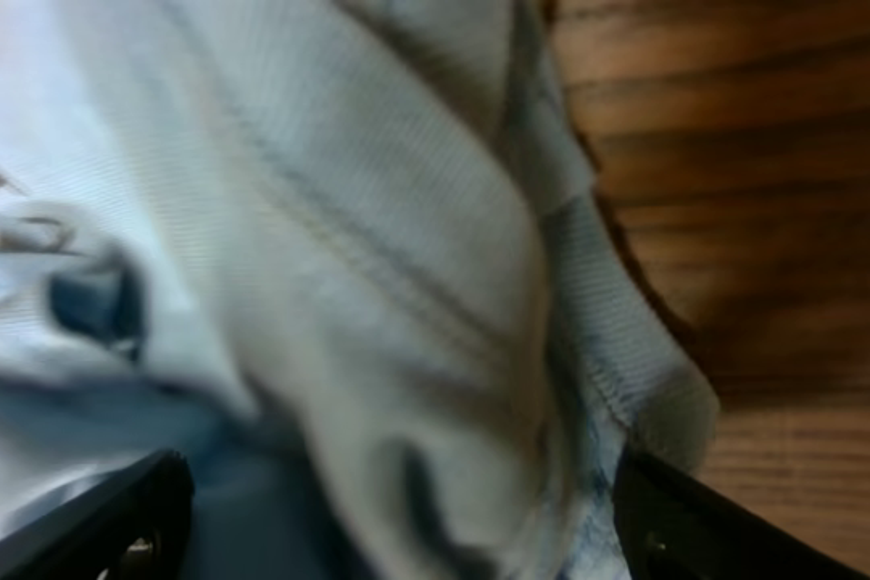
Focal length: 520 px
fingers to the cloth seen at (329, 287) how far
Use millimeters. Number only. 55
